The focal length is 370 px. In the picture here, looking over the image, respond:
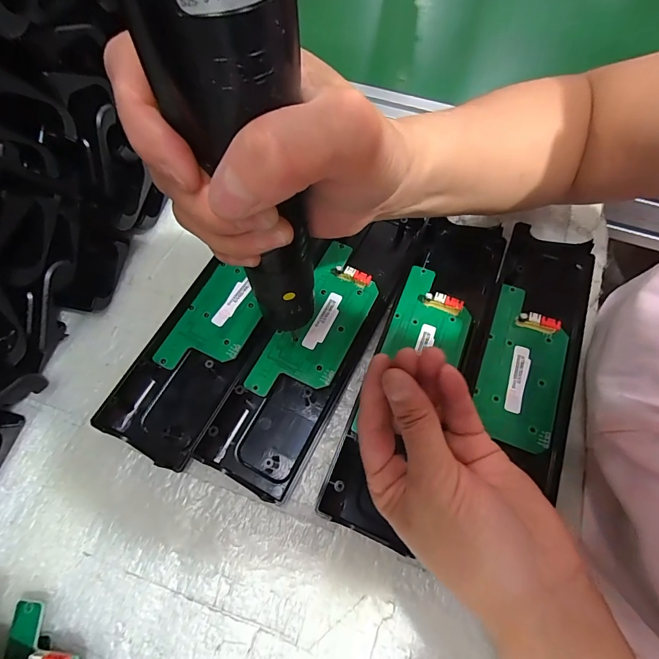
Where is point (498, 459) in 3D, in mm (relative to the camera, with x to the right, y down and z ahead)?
(85, 66, 187)

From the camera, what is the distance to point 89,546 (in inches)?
9.19

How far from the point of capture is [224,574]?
22.4cm

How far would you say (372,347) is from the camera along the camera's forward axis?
0.281 metres

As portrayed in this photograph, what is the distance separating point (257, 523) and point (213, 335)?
131mm

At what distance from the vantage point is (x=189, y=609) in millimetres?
218

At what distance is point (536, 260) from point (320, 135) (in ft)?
0.884

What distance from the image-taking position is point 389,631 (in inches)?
8.38

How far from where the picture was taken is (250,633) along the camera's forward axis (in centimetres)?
21.4

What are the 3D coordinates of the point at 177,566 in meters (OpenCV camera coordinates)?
(-0.093, 0.145, 0.228)

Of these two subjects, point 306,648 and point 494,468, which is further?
point 306,648

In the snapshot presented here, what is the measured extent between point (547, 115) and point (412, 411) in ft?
0.672

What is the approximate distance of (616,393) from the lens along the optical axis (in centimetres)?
18.4

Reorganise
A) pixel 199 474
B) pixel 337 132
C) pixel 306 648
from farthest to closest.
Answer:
pixel 199 474 → pixel 306 648 → pixel 337 132

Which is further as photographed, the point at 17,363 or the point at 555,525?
the point at 17,363

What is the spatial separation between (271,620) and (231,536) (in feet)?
0.170

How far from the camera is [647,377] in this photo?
16.5cm

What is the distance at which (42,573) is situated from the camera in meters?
0.228

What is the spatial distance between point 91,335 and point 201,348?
0.094m

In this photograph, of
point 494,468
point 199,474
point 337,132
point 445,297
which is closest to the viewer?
point 337,132

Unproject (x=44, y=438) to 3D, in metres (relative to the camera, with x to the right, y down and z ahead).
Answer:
(-0.200, 0.077, 0.260)

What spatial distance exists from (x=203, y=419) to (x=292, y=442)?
0.216 feet

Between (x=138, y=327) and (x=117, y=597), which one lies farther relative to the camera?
(x=138, y=327)
